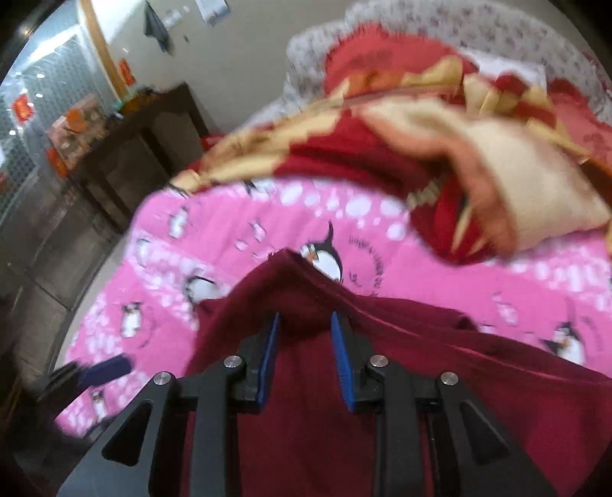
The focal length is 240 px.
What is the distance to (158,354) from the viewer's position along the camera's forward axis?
7.24 inches

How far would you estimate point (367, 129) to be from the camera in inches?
7.76

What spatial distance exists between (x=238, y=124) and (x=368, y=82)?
48.50 inches

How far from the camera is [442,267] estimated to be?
5.07 inches

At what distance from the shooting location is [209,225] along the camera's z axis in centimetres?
21.6

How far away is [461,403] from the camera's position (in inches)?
2.10

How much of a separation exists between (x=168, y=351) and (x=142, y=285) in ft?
0.343

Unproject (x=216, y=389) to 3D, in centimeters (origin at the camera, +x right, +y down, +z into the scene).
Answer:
(-2.9, 4.3, 6.3)

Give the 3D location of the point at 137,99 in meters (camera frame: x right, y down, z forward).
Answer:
(-1.121, -1.039, 0.982)

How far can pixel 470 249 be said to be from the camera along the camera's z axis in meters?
0.120

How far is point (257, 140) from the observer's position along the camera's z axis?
0.251 m

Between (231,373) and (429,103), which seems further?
(429,103)

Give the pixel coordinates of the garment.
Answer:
(344, 421)

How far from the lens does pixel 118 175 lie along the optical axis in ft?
5.059

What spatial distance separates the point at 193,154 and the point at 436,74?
6.170 feet

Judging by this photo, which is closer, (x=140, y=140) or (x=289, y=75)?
(x=289, y=75)

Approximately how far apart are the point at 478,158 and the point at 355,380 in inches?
5.67

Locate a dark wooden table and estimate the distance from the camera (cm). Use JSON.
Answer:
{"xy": [132, 126], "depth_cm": 94.5}

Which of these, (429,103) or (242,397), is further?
(429,103)
